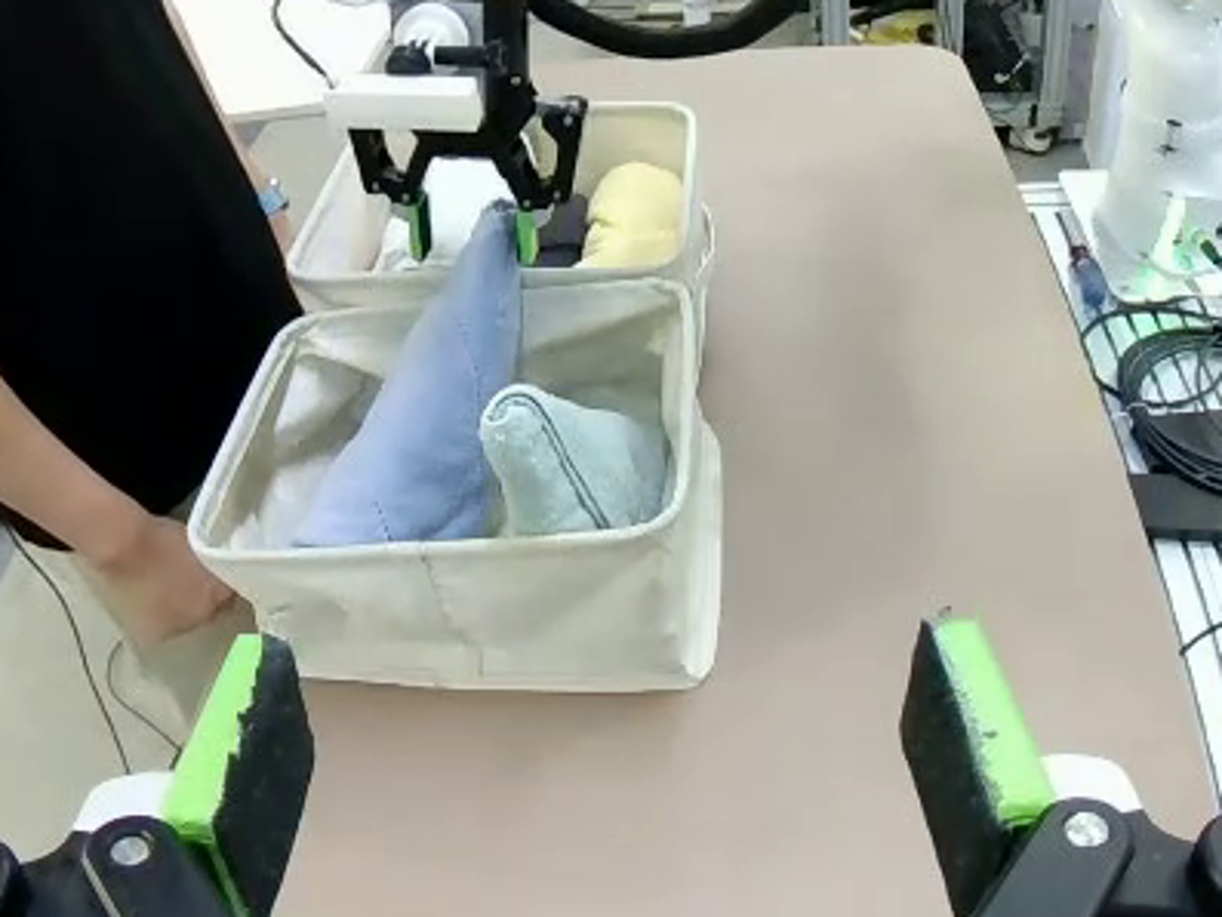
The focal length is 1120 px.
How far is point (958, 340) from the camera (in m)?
0.818
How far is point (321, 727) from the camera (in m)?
0.626
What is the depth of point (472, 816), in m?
0.572
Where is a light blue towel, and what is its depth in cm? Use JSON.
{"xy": [577, 466], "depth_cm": 54.9}
